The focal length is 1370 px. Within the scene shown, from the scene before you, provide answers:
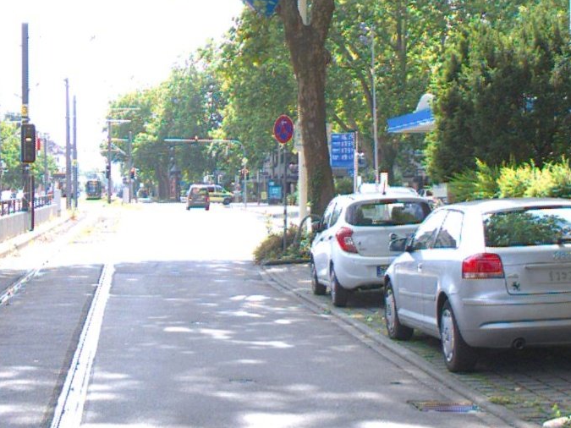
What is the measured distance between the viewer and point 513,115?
131 feet

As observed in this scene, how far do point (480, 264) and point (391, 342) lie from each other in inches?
117

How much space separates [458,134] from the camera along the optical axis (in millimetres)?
41938

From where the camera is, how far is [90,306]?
1844cm

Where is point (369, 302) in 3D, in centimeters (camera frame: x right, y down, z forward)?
(114, 115, 1884)

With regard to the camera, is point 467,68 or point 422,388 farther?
point 467,68

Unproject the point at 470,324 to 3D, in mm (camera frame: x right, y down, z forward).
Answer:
(1561, 892, 11772)

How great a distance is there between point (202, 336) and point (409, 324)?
2195 mm

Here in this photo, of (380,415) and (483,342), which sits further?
(483,342)

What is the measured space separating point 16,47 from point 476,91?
16.5m

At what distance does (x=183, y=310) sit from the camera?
17777 millimetres

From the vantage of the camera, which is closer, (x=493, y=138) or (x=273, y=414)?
(x=273, y=414)

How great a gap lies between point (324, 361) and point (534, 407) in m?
2.95

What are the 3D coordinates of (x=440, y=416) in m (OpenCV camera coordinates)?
(1.06, 1.33, 9.55)

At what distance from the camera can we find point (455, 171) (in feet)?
140

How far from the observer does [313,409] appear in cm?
985

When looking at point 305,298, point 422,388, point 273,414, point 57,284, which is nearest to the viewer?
point 273,414

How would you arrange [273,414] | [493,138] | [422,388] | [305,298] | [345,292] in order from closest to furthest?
[273,414], [422,388], [345,292], [305,298], [493,138]

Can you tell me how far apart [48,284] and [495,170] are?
18716 mm

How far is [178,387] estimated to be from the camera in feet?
35.0

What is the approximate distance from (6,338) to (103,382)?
11.4 ft

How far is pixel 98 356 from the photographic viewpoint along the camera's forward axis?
499 inches

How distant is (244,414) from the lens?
9.52 meters
